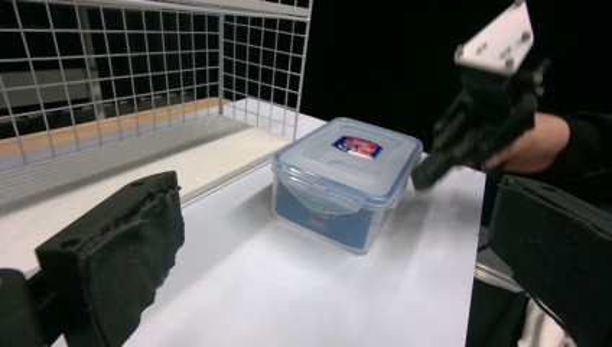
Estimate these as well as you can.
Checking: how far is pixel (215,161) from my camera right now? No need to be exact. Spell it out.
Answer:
Three hundred ninety-seven millimetres
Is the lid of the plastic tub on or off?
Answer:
on, closed
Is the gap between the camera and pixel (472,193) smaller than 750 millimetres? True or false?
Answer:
True
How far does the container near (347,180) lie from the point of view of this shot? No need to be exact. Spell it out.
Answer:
Two hundred eighty-seven millimetres
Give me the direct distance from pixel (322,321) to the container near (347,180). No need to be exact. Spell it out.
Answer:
One hundred twenty millimetres
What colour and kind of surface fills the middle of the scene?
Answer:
a white tabletop
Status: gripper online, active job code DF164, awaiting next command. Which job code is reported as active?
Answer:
DF164
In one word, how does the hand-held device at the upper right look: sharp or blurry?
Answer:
blurry
